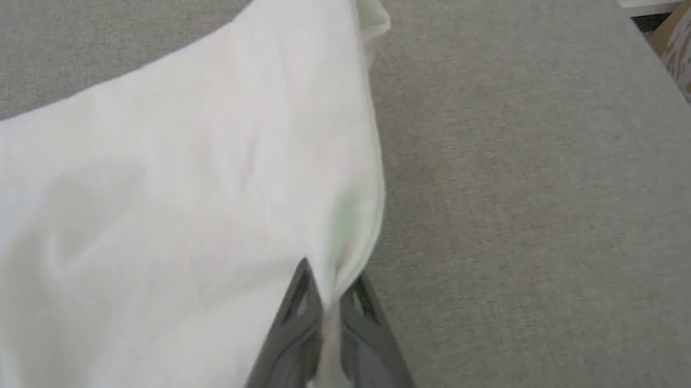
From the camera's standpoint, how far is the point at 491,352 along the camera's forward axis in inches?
5.66

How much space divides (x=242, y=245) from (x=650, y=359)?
0.168 metres

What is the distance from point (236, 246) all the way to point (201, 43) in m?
0.108

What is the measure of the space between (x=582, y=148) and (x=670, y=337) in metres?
0.091

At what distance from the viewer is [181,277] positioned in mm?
138

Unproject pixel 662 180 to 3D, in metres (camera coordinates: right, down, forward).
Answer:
(0.153, -0.007, 0.185)

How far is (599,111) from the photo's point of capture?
0.200 m

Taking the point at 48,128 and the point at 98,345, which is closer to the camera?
the point at 98,345

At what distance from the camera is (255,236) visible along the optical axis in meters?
0.143

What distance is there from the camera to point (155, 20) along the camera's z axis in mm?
205

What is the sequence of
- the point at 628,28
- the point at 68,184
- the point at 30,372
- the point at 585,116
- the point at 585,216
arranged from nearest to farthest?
the point at 30,372
the point at 68,184
the point at 585,216
the point at 585,116
the point at 628,28

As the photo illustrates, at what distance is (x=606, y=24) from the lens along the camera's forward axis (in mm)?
235

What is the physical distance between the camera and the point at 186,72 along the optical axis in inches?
6.96

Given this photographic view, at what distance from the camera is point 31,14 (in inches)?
8.03

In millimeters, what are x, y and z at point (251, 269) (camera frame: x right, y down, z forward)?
(-35, 28, 138)

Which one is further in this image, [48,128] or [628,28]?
[628,28]

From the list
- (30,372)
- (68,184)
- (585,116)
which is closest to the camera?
(30,372)

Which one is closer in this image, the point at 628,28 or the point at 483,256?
the point at 483,256

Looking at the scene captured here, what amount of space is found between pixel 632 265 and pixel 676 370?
43 mm

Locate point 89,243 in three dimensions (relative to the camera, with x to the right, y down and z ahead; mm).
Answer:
(-101, 19, 142)

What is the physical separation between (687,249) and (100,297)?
24.9 centimetres

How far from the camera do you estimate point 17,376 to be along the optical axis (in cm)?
12.0

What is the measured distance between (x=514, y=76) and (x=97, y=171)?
0.674 ft
